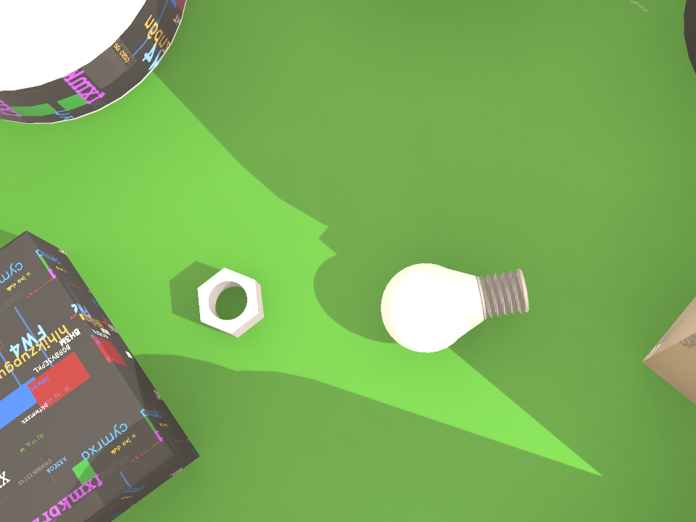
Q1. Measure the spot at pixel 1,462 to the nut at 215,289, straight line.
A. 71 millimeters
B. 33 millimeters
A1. A. 71 millimeters

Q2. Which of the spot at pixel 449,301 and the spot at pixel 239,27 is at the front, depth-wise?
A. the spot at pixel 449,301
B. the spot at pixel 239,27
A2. A. the spot at pixel 449,301

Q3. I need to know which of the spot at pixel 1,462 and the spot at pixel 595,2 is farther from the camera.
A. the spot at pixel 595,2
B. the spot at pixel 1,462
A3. A. the spot at pixel 595,2

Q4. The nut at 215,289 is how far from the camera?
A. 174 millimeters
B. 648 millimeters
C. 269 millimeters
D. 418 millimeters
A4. C. 269 millimeters

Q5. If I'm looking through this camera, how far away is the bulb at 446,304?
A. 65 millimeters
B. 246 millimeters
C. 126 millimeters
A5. B. 246 millimeters

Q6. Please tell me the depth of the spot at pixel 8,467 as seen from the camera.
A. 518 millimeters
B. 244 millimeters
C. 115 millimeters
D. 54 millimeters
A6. B. 244 millimeters

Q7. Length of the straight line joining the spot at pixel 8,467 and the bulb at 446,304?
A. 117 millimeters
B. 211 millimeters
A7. A. 117 millimeters

